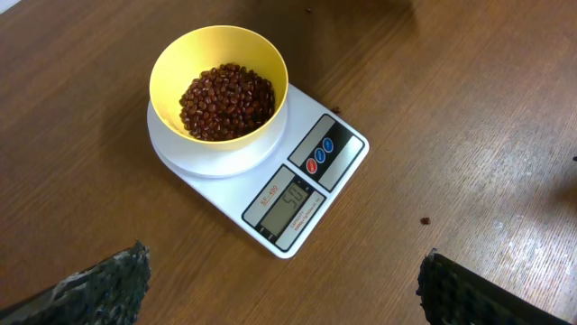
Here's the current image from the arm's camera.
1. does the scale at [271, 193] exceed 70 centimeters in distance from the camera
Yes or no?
No
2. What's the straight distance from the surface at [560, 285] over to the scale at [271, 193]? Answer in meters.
0.298 meters
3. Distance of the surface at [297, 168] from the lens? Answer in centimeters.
29.7 centimeters
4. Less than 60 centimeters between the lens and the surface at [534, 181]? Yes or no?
Yes
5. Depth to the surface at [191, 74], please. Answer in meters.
0.294 meters
